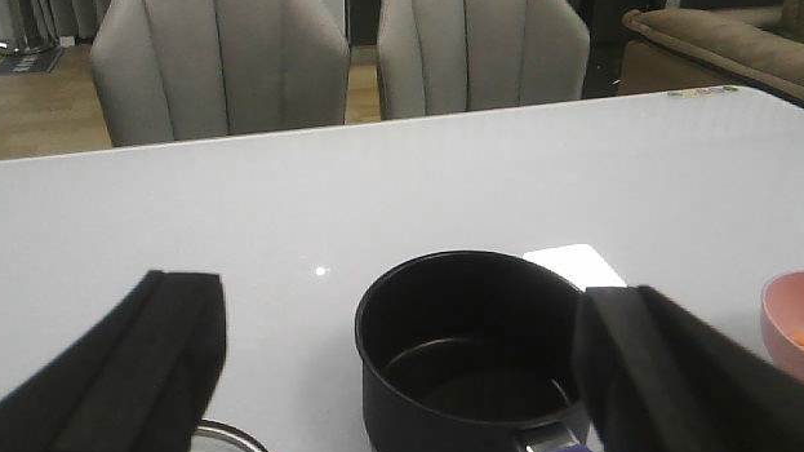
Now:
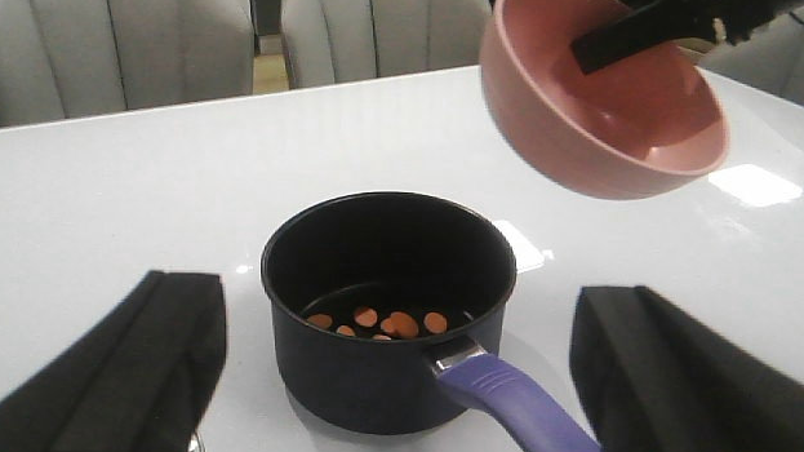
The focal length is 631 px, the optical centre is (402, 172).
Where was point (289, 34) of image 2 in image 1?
[384, 58]
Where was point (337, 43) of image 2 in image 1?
[430, 67]
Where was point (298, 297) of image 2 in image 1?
[387, 349]
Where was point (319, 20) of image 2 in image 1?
[414, 44]
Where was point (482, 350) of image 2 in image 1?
[574, 440]
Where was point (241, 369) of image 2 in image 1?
[329, 418]
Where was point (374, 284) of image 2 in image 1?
[461, 339]
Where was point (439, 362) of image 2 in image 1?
[529, 448]
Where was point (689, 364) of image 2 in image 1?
on the gripper
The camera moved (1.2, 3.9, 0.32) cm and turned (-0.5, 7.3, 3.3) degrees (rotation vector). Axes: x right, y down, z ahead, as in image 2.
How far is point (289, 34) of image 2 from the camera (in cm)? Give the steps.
Match in image 1: (384, 58)
Lens distortion: small
Corrected for the turn = (384, 58) rotated by (0.5, -7.3, -3.3) degrees = (296, 54)
Disparity in y = 54 - 34 = 20 px
Pixels from centre = 54 - 172 = -118 px
Depth = (focal length × move down - pixels from centre × move ahead) / disparity = (631 × 3.9 - (-118) × 0.32) / 20 = (2460.9 - (-37.76)) / 20 = 2498.66 / 20 = 124.9 cm
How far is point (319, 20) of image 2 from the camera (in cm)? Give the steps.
Match in image 1: (414, 44)
Lens distortion: small
Corrected for the turn = (414, 44) rotated by (0.5, -7.3, -3.3) degrees = (326, 39)
Disparity in y = 39 - 20 = 19 px
Pixels from centre = 39 - 172 = -133 px
Depth = (focal length × move down - pixels from centre × move ahead) / disparity = (631 × 3.9 - (-133) × 0.32) / 19 = (2460.9 - (-42.56)) / 19 = 2503.46 / 19 = 131.8 cm
